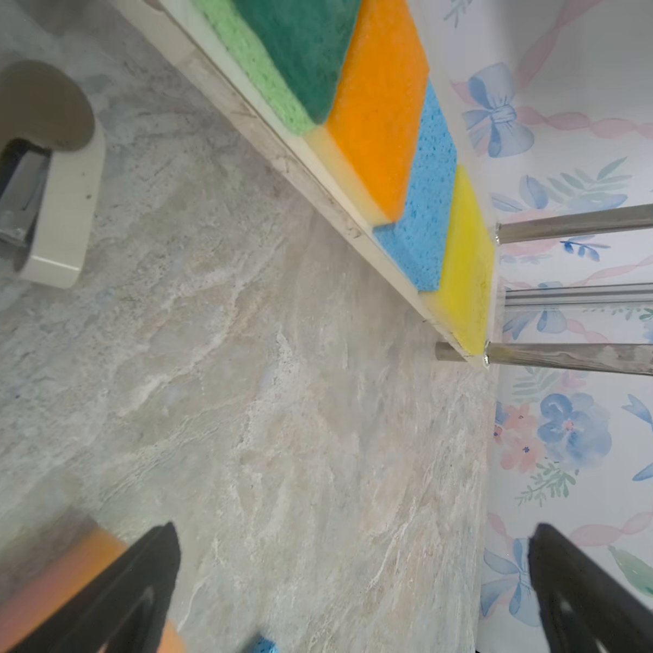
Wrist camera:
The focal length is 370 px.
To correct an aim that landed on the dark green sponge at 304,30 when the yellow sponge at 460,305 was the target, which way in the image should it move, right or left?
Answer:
right
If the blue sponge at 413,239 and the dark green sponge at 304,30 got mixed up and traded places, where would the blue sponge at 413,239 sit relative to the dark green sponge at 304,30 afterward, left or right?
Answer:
left
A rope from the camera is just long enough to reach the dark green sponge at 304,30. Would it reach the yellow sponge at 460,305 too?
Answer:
no
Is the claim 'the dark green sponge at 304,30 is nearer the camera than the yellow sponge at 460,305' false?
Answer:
no
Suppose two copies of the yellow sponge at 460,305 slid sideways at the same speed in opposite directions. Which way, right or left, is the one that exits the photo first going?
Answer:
right
